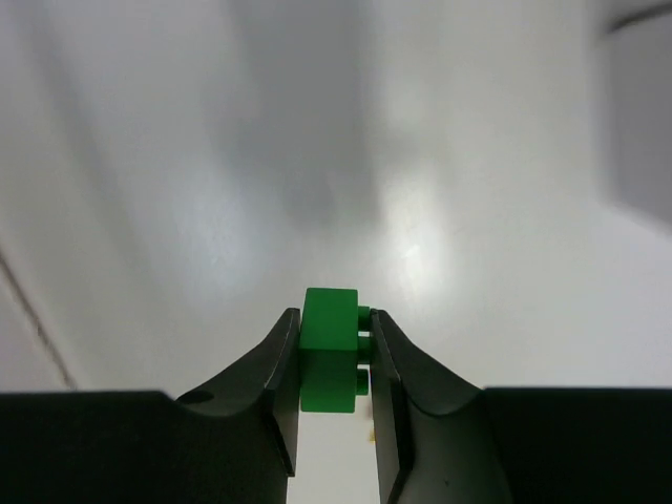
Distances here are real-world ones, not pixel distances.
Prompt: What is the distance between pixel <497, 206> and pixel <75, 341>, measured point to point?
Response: 10.8 inches

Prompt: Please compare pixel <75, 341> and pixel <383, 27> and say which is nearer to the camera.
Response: pixel <383, 27>

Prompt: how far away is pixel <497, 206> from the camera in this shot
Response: 9.1 inches

